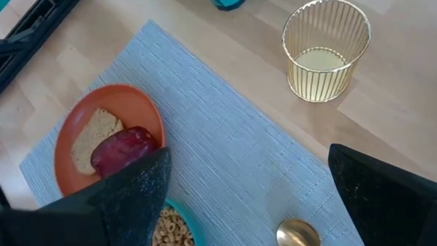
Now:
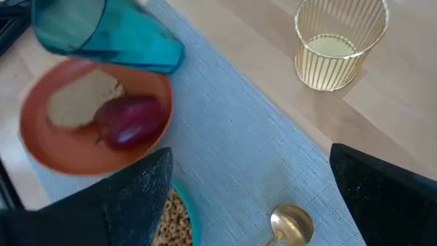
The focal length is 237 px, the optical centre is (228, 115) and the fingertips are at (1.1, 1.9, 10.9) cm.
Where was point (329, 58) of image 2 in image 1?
[318, 73]
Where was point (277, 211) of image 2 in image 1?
[282, 227]
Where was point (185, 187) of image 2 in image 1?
[187, 207]
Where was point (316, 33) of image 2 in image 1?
[306, 47]
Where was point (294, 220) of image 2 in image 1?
[300, 234]
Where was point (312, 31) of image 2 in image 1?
[301, 46]
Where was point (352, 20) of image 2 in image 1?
[338, 33]
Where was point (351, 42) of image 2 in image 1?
[340, 54]
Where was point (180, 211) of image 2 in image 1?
[183, 232]
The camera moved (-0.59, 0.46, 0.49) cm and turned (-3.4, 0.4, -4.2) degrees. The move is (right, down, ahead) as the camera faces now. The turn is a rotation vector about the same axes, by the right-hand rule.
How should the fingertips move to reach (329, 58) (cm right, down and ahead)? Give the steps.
Match in image 1: (318, 73)
Lens distortion: small
Corrected for the turn = (318, 73) rotated by (3.4, -0.4, 4.2) degrees = (321, 65)
Shift in x = 321 - 329 = -8 px, too small to triangulate
Depth by eye ≈ 22.0 cm
Right of the camera = (x - centre x) · depth / focal length = (329 - 228) · 22.0 / 237 = 9.4 cm
Down from the camera = (y - centre y) · depth / focal length = (58 - 115) · 22.0 / 237 = -5.3 cm
Offset = (right, down, depth) - fingertips = (9.4, -5.3, 22.0) - (1.1, 1.9, 10.9) = (8.3, -7.2, 11.1) cm
Between the fingers? no
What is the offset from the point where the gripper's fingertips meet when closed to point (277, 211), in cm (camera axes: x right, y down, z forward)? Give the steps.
Match in image 1: (282, 227)
Lens distortion: small
Corrected for the turn = (282, 227) rotated by (3.4, -0.4, 4.2) degrees = (271, 214)
Shift in x = 271 - 277 = -6 px, too small to triangulate
Depth by eye ≈ 27.8 cm
Right of the camera = (x - centre x) · depth / focal length = (277 - 228) · 27.8 / 237 = 5.7 cm
Down from the camera = (y - centre y) · depth / focal length = (211 - 115) · 27.8 / 237 = 11.3 cm
Offset = (right, down, depth) - fingertips = (5.7, 11.3, 27.8) - (1.1, 1.9, 10.9) = (4.6, 9.4, 16.9) cm
Between the fingers? no
